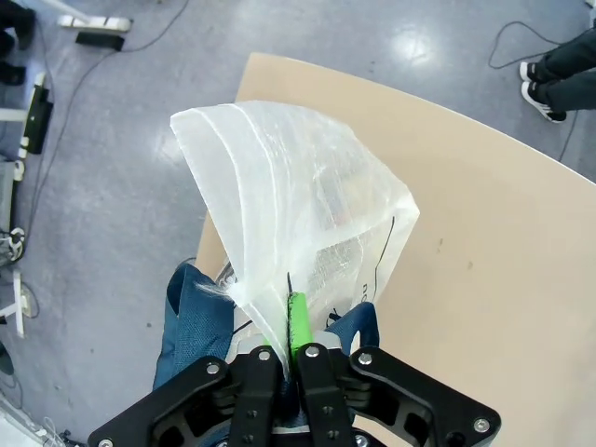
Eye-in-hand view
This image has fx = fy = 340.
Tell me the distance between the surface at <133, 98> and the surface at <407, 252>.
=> Measured point to point, the surface at <133, 98> and the surface at <407, 252> are 1.43 m apart.
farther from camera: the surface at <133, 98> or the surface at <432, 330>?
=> Of the surface at <133, 98> and the surface at <432, 330>, the one farther from the camera is the surface at <133, 98>.
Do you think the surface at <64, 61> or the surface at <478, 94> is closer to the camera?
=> Of the surface at <64, 61> and the surface at <478, 94>, the one in front from the camera's view is the surface at <478, 94>.
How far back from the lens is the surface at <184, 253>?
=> In this image, the depth of the surface at <184, 253> is roughly 1.46 m.
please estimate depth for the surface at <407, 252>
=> The surface at <407, 252> appears at a camera distance of 0.44 m.
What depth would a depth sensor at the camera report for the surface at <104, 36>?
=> The range from the camera to the surface at <104, 36> is 1.27 m.
